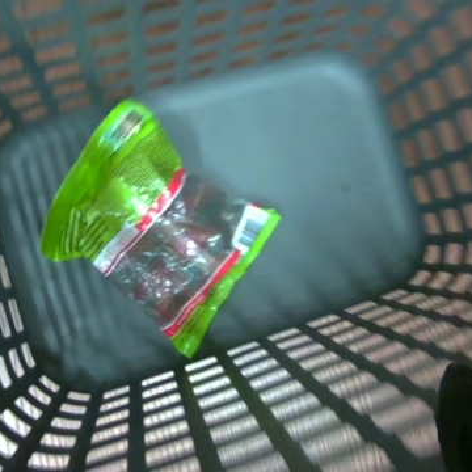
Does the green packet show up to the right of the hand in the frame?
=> no
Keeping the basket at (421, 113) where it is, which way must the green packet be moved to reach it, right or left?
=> right
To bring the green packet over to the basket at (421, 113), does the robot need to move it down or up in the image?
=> up
